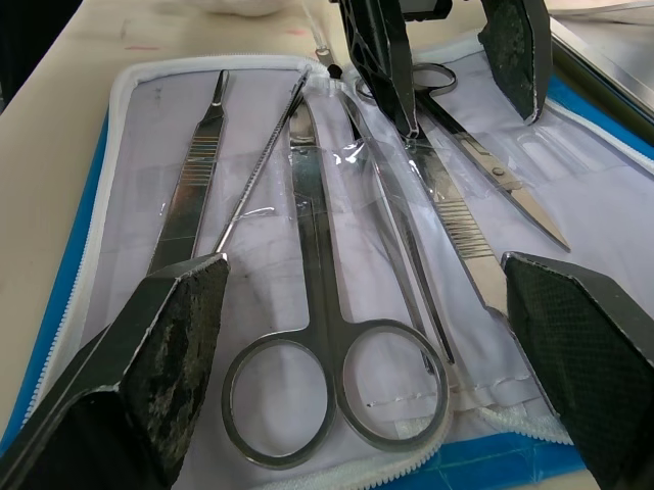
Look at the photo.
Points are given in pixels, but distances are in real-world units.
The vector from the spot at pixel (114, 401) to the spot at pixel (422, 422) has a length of 5.4 cm.
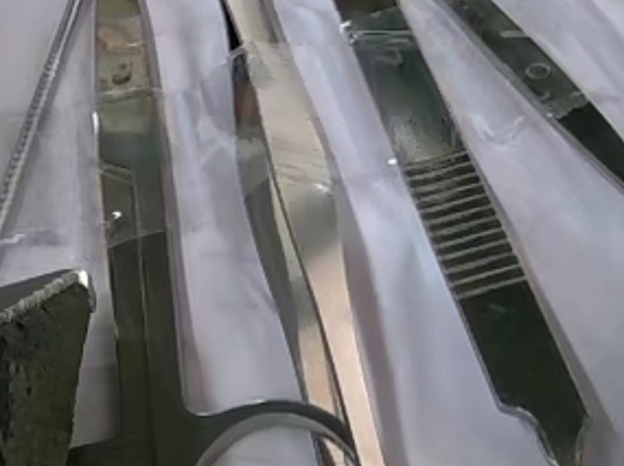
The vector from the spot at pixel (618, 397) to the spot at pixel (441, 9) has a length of 6.8 cm.
